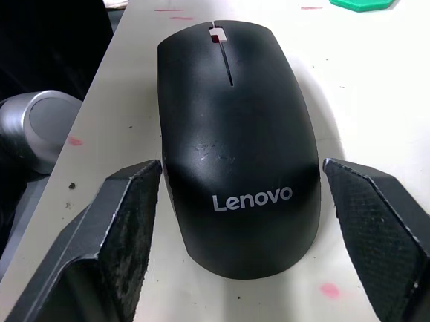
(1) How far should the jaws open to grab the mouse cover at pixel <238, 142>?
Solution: 6.0 cm.
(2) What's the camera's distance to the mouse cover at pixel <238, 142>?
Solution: 10.2 cm.
